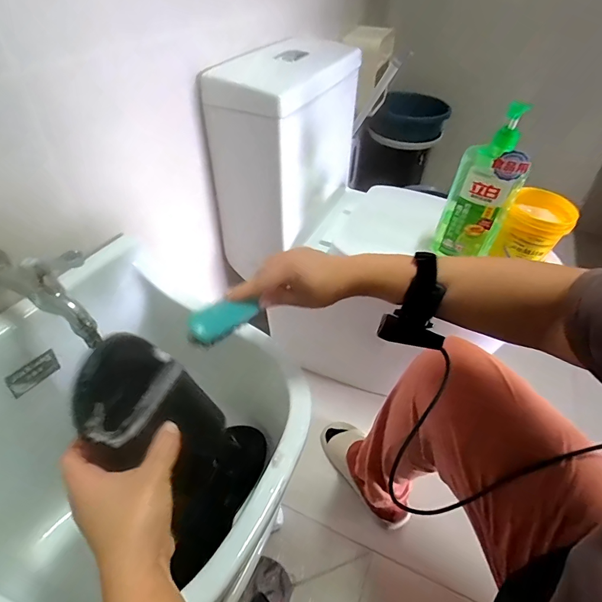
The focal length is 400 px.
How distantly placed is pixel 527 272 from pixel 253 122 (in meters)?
0.504

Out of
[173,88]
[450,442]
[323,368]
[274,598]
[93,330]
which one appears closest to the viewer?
[93,330]

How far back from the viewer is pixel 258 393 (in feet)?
2.354

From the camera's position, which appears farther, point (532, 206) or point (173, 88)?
point (173, 88)

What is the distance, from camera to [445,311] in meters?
0.427

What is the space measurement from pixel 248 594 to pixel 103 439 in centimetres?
63.3

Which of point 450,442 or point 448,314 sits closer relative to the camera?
point 448,314

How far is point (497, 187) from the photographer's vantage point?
0.656m

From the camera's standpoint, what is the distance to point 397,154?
167.1 cm

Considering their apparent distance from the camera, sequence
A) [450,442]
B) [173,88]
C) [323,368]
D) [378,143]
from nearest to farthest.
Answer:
1. [450,442]
2. [173,88]
3. [323,368]
4. [378,143]

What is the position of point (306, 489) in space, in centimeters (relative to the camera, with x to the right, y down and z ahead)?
(1.2, 41.7, 87.4)

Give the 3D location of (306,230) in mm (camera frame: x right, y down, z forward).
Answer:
(14, -181, 1011)

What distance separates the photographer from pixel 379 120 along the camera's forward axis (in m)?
1.521

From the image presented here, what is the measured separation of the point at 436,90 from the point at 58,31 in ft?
5.830

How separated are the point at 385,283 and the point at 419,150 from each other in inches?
53.56

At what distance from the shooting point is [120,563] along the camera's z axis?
0.871ft

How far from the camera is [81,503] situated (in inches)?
11.60

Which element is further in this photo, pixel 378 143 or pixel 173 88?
pixel 378 143

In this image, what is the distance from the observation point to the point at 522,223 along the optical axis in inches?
27.44

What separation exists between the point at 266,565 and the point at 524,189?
89.1 centimetres

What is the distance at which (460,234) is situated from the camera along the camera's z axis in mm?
738

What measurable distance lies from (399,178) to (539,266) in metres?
1.543

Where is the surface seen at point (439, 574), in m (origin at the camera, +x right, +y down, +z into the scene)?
(0.267, 0.526, 0.760)
